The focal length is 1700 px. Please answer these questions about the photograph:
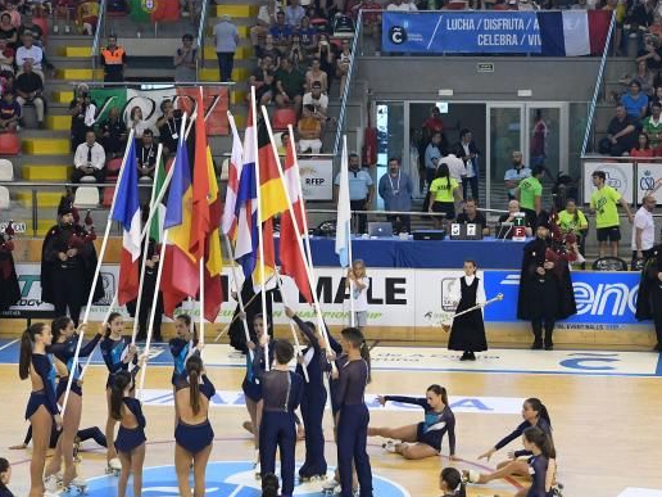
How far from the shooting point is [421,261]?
92.8 feet

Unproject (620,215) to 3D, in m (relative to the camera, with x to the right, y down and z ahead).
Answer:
(4.92, -0.57, 28.76)

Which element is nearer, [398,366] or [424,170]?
[398,366]

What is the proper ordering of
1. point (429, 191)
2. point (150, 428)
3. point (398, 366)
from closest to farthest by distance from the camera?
point (150, 428), point (398, 366), point (429, 191)

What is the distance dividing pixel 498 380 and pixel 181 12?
543 inches

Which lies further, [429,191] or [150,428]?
[429,191]

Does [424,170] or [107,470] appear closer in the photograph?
[107,470]

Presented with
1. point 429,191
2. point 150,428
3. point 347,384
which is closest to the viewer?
point 347,384

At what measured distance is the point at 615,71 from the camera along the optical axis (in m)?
32.9

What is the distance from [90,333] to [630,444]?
1143 cm

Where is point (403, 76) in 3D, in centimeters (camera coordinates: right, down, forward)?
(147, -350, 3447)

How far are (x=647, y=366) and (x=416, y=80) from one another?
1041 centimetres

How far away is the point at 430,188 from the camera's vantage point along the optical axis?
3075 cm

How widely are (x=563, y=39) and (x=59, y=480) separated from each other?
18064 mm

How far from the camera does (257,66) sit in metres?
34.2

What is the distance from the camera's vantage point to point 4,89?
34.2m

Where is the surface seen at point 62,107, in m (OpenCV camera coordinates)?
(-5.44, -2.86, 34.53)

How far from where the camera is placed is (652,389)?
2428cm

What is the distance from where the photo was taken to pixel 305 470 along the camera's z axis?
18822mm

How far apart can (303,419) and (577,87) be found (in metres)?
16.7

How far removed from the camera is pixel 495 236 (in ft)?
94.7

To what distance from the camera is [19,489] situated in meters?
19.0

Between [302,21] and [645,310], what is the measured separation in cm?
1142
